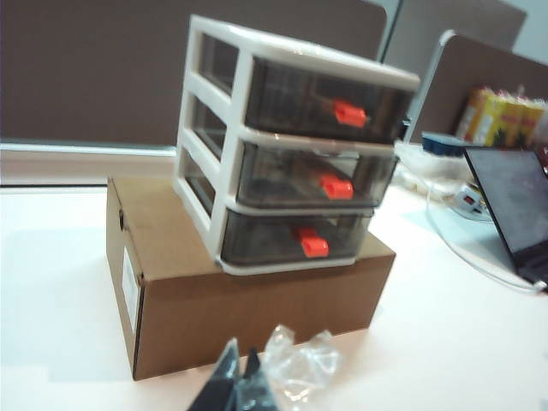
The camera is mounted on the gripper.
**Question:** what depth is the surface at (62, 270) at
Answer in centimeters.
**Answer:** I'd estimate 39.3 cm.

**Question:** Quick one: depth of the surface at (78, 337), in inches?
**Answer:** Its depth is about 12.7 in.

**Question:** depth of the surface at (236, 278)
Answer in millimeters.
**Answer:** Maybe 299 mm.

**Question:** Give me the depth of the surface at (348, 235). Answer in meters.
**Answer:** I'd say 0.331 m.

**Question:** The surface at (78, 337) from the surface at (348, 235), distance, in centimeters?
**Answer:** That's roughly 23.9 cm.

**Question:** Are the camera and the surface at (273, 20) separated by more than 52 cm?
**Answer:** yep

